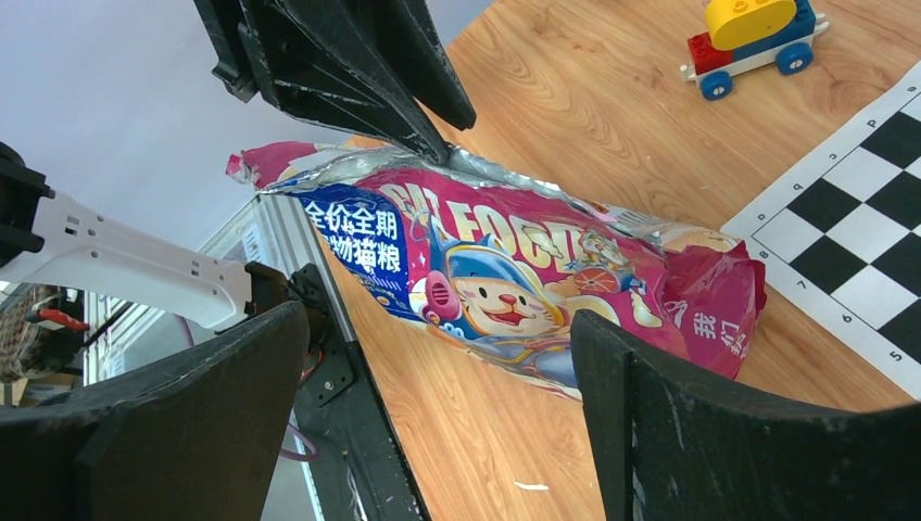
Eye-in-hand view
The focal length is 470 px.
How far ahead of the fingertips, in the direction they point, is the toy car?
Around 33.3 cm.
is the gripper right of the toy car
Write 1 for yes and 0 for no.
0
